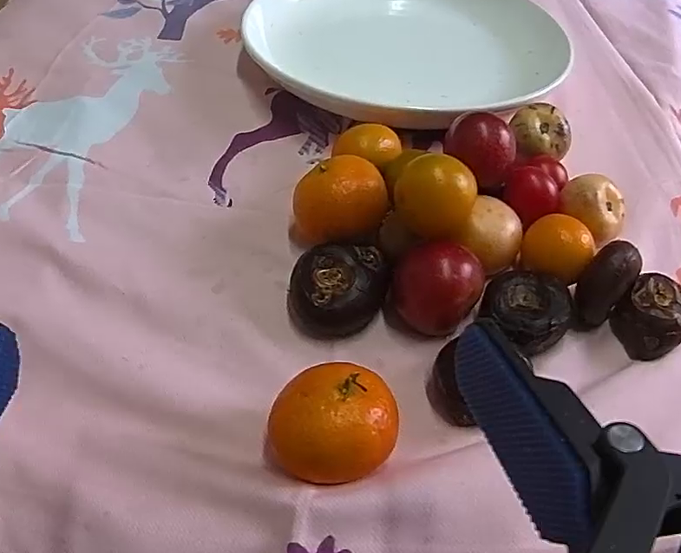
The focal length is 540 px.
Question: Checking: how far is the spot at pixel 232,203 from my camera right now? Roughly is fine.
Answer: 11 inches

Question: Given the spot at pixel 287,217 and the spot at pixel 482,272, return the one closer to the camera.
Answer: The spot at pixel 482,272

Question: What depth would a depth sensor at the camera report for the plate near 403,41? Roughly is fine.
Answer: 16 inches

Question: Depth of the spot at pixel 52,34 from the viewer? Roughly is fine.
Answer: 16 inches

